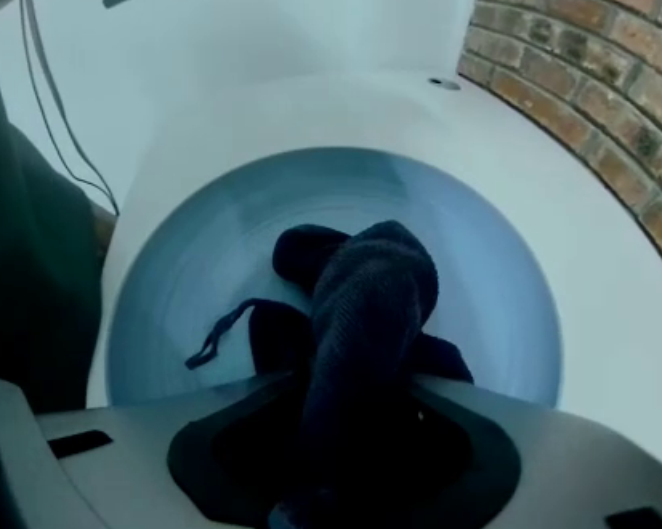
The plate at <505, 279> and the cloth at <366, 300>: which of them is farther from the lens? the plate
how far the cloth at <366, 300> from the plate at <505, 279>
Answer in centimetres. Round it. around 12 cm
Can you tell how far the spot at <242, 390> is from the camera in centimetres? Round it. around 8 cm
